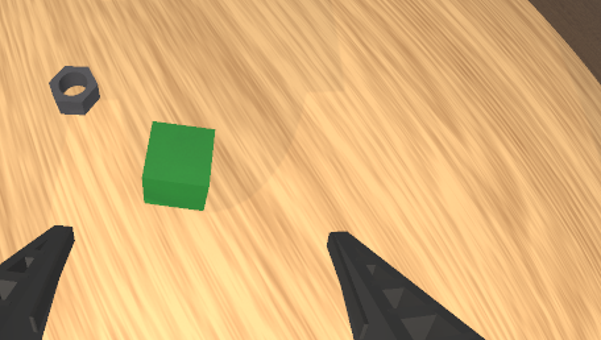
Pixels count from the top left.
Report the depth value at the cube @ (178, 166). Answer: ~14.9 cm
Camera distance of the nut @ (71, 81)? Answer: ~17.3 cm
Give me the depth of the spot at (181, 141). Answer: ~15.4 cm
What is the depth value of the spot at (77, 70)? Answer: ~16.9 cm
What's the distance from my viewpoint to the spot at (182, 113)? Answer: ~18.6 cm
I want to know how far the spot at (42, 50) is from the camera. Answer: ~18.0 cm
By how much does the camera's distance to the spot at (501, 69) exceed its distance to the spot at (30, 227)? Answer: ~11.7 cm
